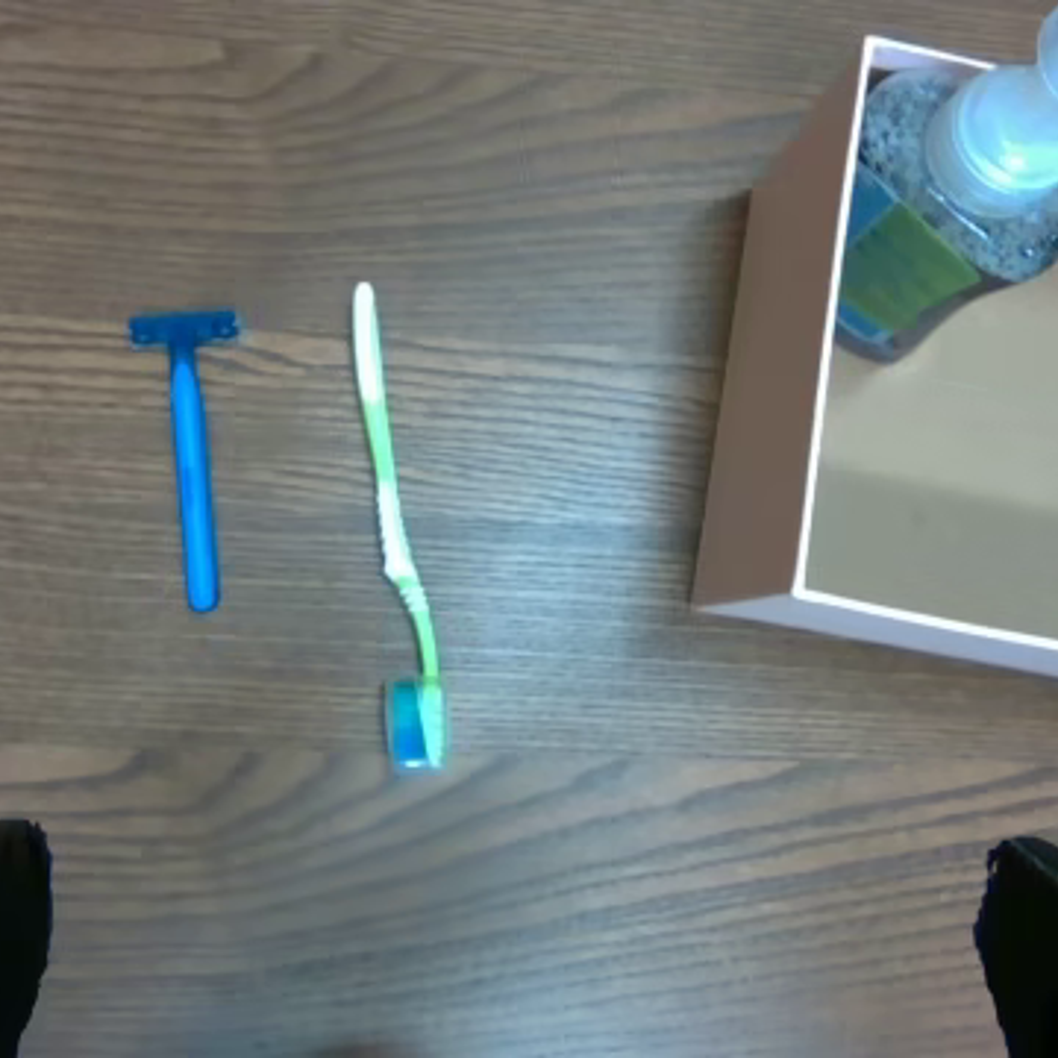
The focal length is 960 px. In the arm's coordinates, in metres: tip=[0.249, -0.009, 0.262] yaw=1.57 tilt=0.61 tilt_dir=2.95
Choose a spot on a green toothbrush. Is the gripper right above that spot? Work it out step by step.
Green toothbrush: pixel (415, 695)
Spot straight below the gripper: (423, 721)
Offset right in the picture: about -0.003 m
Offset up in the picture: about 0.010 m
Picture right, in the arm's axes = (cos(yaw), sin(yaw)) = (cos(1.57), sin(1.57)) = (0.001, 1.000)
Picture up, in the arm's axes = (-sin(yaw), cos(yaw)) = (-1.000, 0.001)
Move = offset right * picture right + offset up * picture up = -0.003 * (0.001, 1.000) + 0.010 * (-1.000, 0.001) = (-0.010, -0.003) m
Target = tip + move = (0.249, -0.009) + (-0.010, -0.003) = (0.239, -0.012) m
Length of the move = sqrt((-0.010)^2 + (-0.003)^2) = 0.010 m
Lined up (within 0.02 m)? 0.010 < 0.02, so yes
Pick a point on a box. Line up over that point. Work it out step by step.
Box: pixel (1050, 501)
Spot straight below the gripper: (423, 721)
Offset right in the picture: about 0.266 m
Offset up in the picture: about 0.093 m
Picture right, in the arm's axes = (cos(yaw), sin(yaw)) = (cos(1.57), sin(1.57)) = (0.001, 1.000)
Picture up, in the arm's axes = (-sin(yaw), cos(yaw)) = (-1.000, 0.001)
Move = offset right * picture right + offset up * picture up = 0.266 * (0.001, 1.000) + 0.093 * (-1.000, 0.001) = (-0.093, 0.266) m
Target = tip + move = (0.249, -0.009) + (-0.093, 0.266) = (0.156, 0.257) m
Length of the move = sqrt((-0.093)^2 + 0.266^2) = 0.282 m
Lined up before moving (within 0.02 m)? 0.282 >= 0.02, so no
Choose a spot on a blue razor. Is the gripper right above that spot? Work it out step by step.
Blue razor: pixel (174, 333)
Spot straight below the gripper: (423, 721)
Offset right in the picture: about -0.098 m
Offset up in the picture: about 0.145 m
Picture right, in the arm's axes = (cos(yaw), sin(yaw)) = (cos(1.57), sin(1.57)) = (0.001, 1.000)
Picture up, in the arm's axes = (-sin(yaw), cos(yaw)) = (-1.000, 0.001)
Move = offset right * picture right + offset up * picture up = -0.098 * (0.001, 1.000) + 0.145 * (-1.000, 0.001) = (-0.145, -0.098) m
Target = tip + move = (0.249, -0.009) + (-0.145, -0.098) = (0.104, -0.107) m
Length of the move = sqrt((-0.145)^2 + (-0.098)^2) = 0.175 m
Lined up (within 0.02 m)? 0.175 >= 0.02, so no
